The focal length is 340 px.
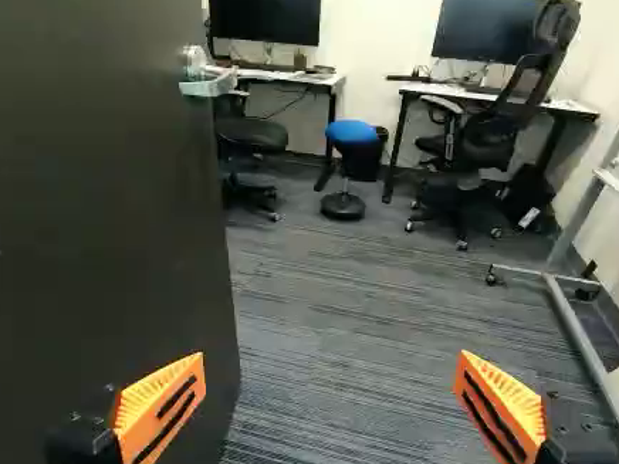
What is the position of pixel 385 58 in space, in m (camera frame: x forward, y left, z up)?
(2.857, -0.600, 1.339)

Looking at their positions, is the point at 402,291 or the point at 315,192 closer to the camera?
the point at 402,291

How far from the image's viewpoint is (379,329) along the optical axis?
58.27 inches

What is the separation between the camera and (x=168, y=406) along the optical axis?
0.475 ft

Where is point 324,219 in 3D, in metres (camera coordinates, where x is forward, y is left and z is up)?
(2.393, -0.105, 0.083)

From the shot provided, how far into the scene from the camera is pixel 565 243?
1642mm

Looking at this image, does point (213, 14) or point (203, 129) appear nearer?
point (203, 129)

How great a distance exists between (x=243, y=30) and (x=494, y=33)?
1765 mm

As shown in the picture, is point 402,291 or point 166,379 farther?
point 402,291

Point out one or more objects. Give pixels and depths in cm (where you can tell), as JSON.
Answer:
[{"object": "door", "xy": [26, 227]}, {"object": "blue-topped stool", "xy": [351, 132], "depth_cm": 211.7}]

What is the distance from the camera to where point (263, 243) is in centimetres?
207.3

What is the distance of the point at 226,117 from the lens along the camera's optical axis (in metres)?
2.316

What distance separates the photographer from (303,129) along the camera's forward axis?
3229mm

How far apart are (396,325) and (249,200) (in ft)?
4.782

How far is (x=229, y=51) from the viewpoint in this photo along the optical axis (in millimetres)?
3069

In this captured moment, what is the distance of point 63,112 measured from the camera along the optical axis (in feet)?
1.121

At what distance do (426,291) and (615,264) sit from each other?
95.2 centimetres

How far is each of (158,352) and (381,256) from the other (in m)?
1.648
